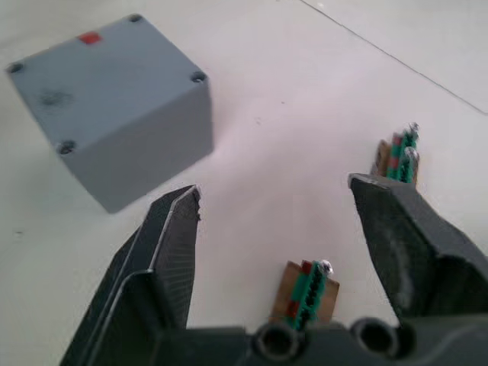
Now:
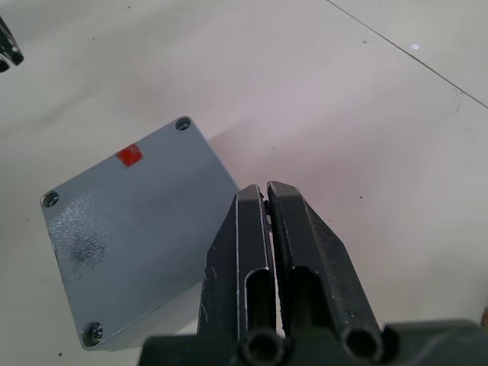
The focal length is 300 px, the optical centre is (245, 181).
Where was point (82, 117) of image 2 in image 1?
[11, 46]
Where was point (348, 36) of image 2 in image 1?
out of view
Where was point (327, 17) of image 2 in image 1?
out of view
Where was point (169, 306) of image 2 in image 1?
[121, 131]
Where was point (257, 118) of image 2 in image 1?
[187, 50]
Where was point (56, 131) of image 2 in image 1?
out of view
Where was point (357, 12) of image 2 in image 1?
out of view
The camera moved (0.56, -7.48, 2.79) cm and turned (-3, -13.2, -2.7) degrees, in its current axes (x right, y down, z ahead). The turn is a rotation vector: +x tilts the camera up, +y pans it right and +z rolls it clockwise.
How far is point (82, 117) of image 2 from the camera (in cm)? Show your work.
Match in image 1: (11, 46)
Lens distortion: small
With the camera's turn undone = (11, 46) rotated by (3, 13.2, 2.7) degrees = (109, 38)
Shift in y = 38 - 117 = -79 px
Pixels from centre = 38 - 181 = -143 px
Depth = (focal length × move down - pixels from centre × move ahead) / shift = (300 × (-7.48) - (-143) × 2.79) / (-79) = (-2244 - (-398.97)) / (-79) = -1845.03 / (-79) = 23.4 cm
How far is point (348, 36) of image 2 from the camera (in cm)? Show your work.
Match in image 1: out of view, so can't triangulate
Depth ≈ 23.6 cm
